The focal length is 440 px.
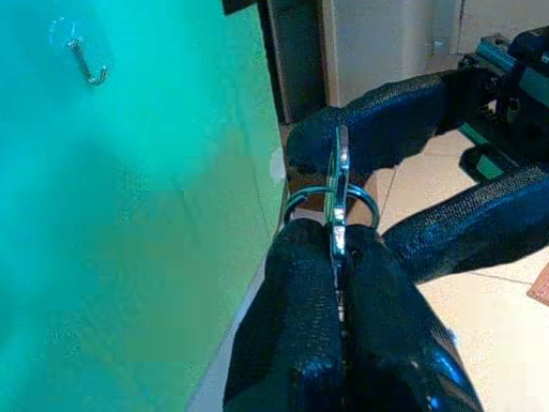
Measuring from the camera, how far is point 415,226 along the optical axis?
0.11 meters

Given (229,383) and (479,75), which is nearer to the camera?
(229,383)

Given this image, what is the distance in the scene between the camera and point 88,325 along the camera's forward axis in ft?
0.95

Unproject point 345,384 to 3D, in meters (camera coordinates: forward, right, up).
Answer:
(0.063, 0.010, -0.026)

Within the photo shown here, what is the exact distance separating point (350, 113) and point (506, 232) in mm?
55

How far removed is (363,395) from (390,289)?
0.02 m

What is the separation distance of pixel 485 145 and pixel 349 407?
124mm

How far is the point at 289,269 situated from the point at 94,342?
0.882ft

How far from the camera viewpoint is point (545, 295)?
3.447 feet

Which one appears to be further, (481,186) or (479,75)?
(479,75)

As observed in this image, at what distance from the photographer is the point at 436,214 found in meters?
0.11

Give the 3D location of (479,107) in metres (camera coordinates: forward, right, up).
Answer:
(0.155, 0.074, 0.036)

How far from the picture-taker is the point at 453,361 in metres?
0.06

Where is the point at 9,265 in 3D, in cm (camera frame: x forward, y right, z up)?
(23.0, -13.8, -3.1)

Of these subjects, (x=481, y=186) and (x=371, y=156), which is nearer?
(x=481, y=186)

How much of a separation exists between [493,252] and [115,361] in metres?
0.29

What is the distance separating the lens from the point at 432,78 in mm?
145

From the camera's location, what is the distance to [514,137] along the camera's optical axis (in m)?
0.15

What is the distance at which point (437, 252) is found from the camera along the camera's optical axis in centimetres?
10.8

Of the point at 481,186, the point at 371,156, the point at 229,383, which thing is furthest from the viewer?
the point at 371,156

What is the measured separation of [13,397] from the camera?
242 mm

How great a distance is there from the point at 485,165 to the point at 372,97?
0.05 m

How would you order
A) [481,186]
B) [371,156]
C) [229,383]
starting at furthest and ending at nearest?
[371,156] → [481,186] → [229,383]
